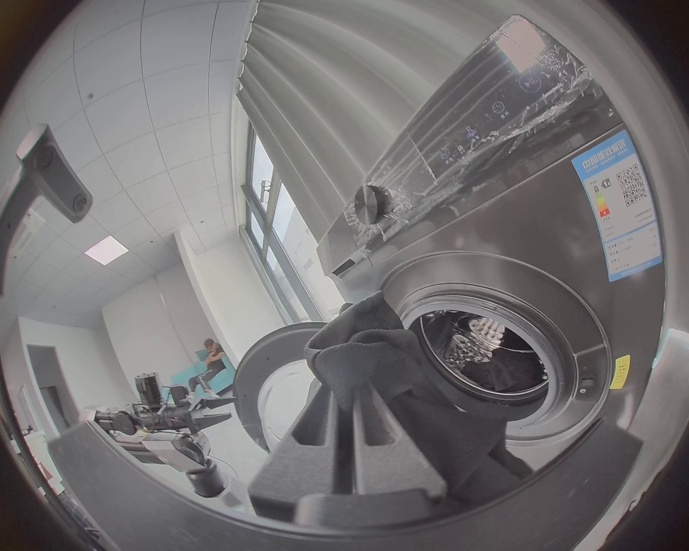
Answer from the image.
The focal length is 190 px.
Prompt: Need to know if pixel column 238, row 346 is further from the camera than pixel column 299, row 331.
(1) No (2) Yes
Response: (2)

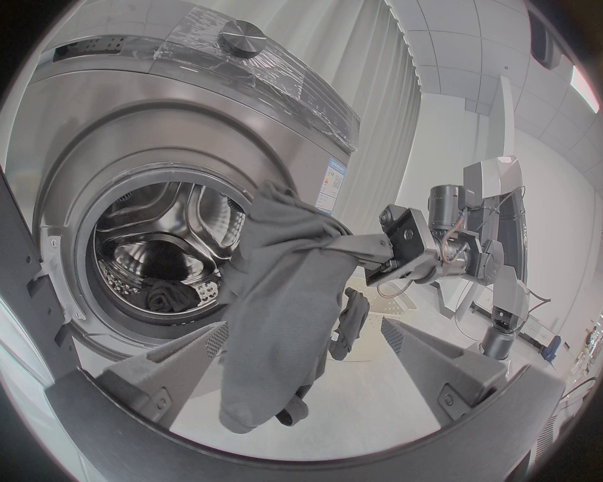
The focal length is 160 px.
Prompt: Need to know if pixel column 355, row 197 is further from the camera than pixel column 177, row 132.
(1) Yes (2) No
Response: (1)

